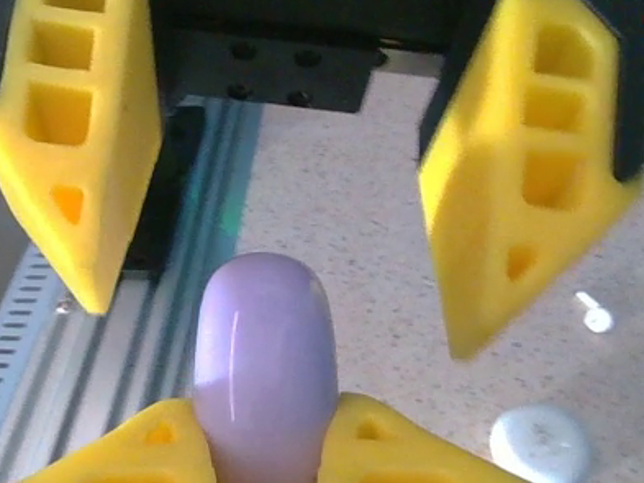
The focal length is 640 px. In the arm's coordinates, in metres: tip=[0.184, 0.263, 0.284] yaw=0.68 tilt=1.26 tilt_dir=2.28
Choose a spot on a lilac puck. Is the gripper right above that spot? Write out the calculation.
Lilac puck: pixel (261, 375)
Where the gripper would land: (269, 439)
Offset right in the image ≈ 0.001 m
Offset up in the image ≈ -0.001 m
Image right, in the arm's axes = (cos(yaw), sin(yaw)) = (cos(0.68), sin(0.68)) = (0.778, 0.629)
Image up, in the arm's axes = (-sin(yaw), cos(yaw)) = (-0.629, 0.778)
Move = offset right × image right + offset up × image up = 0.001 × (0.778, 0.629) + (-0.001) × (-0.629, 0.778) = (0.001, 0.000) m
New position = tip + move = (0.184, 0.263) + (0.001, 0.000) = (0.185, 0.263) m
Length of the move = √(0.001² + 0.000²) = 0.001 m
Lined up (within 0.02 m)? 0.001 < 0.02, so yes
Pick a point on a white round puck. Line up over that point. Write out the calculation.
White round puck: pixel (541, 446)
Where the gripper would land: (269, 439)
Offset right in the image ≈ 0.121 m
Offset up in the image ≈ 0.108 m
Image right, in the arm's axes = (cos(yaw), sin(yaw)) = (cos(0.68), sin(0.68)) = (0.778, 0.629)
Image up, in the arm's axes = (-sin(yaw), cos(yaw)) = (-0.629, 0.778)
Move = offset right × image right + offset up × image up = 0.121 × (0.778, 0.629) + 0.108 × (-0.629, 0.778) = (0.026, 0.160) m
New position = tip + move = (0.184, 0.263) + (0.026, 0.160) = (0.210, 0.423) m
Length of the move = √(0.026² + 0.160²) = 0.162 m
Lined up before moving (within 0.02 m)? 0.162 ≥ 0.02, so no
